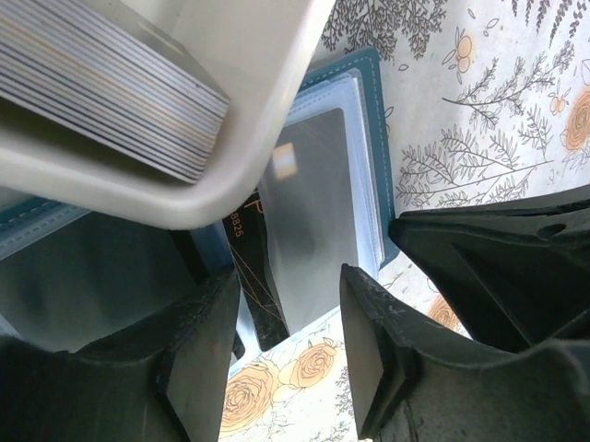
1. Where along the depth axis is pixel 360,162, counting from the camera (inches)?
6.3 inches
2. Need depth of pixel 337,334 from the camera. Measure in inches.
8.0 inches
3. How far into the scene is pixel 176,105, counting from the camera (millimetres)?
69 millimetres
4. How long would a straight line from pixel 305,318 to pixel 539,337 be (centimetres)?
8.8 centimetres
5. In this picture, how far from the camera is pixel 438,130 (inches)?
7.6 inches
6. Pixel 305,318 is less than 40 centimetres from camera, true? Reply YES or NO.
YES
